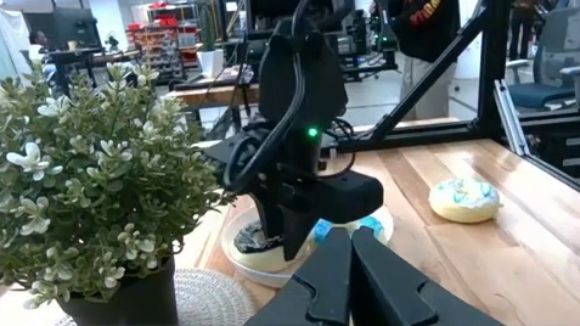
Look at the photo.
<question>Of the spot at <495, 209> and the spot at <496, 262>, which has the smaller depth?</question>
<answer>The spot at <496, 262>.</answer>
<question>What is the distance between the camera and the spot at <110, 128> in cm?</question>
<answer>24.8 cm.</answer>
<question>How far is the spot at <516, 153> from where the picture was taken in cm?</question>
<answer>66.2 cm.</answer>
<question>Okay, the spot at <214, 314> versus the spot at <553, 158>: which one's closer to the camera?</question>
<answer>The spot at <214, 314>.</answer>
